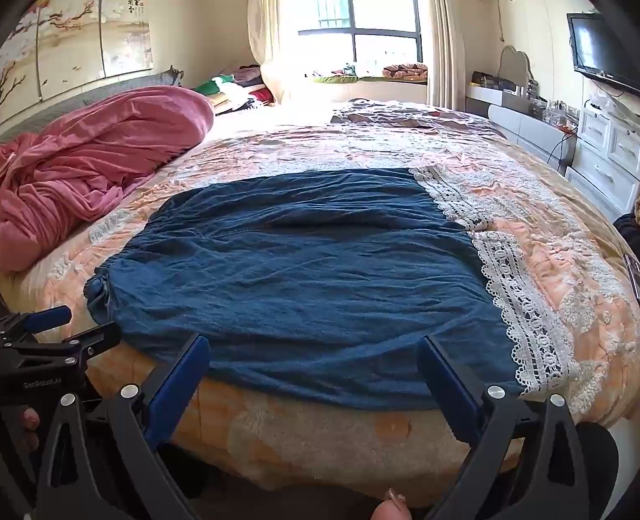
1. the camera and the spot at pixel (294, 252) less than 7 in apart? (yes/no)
No.
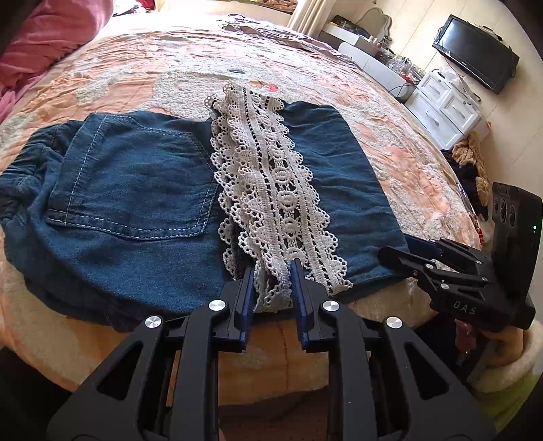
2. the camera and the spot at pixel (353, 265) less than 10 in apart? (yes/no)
Yes.
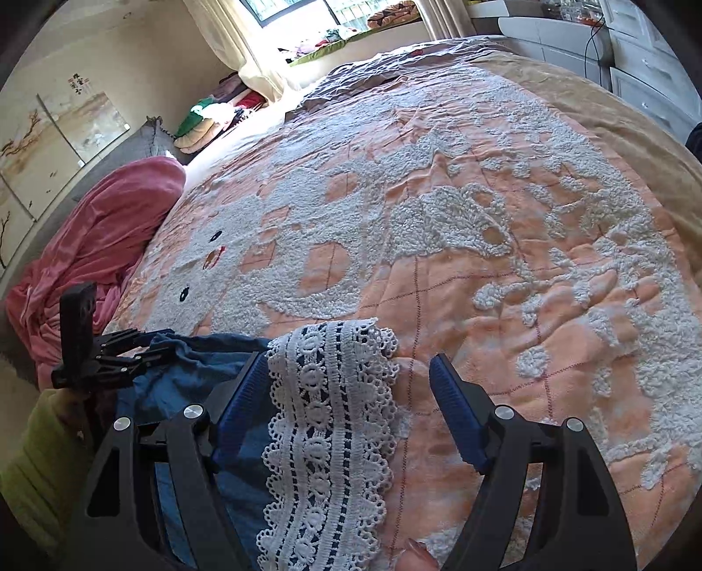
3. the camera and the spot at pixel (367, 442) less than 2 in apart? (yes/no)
No.
